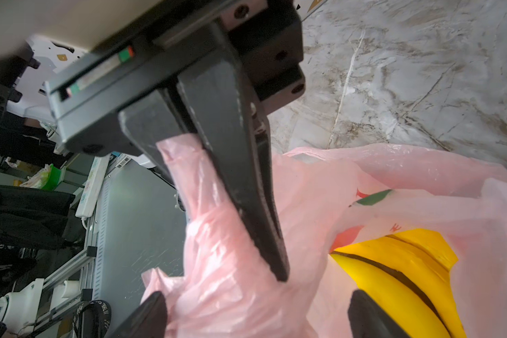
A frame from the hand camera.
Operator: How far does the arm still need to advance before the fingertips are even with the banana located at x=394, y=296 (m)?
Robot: 0.096 m.
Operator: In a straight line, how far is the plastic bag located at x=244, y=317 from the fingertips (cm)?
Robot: 2.2 cm.
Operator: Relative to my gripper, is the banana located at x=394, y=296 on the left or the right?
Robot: Right.
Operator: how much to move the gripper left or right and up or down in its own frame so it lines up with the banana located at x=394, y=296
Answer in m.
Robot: Right 0.138 m, down 0.124 m.
